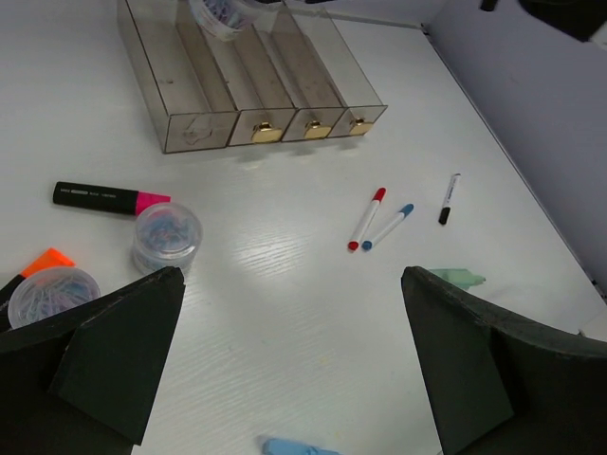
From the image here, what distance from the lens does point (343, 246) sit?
1.564 ft

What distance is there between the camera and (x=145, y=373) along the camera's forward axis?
0.117m

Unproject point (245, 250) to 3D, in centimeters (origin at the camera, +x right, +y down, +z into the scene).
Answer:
(-6.8, 2.0, 41.6)

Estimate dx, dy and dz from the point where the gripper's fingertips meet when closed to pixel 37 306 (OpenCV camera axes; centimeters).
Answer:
(-19.6, 3.9, 12.5)

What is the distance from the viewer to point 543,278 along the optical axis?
62.5cm

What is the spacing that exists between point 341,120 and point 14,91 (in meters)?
0.378

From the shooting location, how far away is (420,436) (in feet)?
1.327

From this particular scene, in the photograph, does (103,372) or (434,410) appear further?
(434,410)

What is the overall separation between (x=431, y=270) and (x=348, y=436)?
0.249m

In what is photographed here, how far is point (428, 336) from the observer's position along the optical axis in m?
0.122

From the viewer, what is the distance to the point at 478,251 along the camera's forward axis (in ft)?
1.917

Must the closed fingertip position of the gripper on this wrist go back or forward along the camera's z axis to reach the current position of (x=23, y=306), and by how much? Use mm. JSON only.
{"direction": "forward", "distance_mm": 121}

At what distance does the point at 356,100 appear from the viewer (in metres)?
0.582

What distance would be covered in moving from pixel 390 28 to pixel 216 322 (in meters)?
0.729

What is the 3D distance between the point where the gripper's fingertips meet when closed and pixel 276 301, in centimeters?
26.3

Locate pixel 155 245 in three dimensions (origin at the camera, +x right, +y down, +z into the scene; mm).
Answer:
(-135, 12, 331)

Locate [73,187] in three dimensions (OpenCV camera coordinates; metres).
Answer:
(-0.224, -0.044, 0.354)

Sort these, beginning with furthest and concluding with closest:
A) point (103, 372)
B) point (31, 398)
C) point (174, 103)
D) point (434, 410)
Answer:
1. point (174, 103)
2. point (434, 410)
3. point (103, 372)
4. point (31, 398)

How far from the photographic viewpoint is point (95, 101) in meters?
0.420

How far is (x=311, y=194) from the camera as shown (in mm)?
493

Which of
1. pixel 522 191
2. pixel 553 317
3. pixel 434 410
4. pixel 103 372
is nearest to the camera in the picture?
pixel 103 372

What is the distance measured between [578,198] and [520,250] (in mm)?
210

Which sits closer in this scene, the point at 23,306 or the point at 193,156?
the point at 23,306

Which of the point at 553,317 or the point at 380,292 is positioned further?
the point at 553,317

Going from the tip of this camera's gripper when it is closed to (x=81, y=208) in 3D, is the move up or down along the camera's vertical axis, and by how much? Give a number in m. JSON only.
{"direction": "up", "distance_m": 0.041}

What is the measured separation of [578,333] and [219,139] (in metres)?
0.632

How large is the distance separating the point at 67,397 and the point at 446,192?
2.026 ft
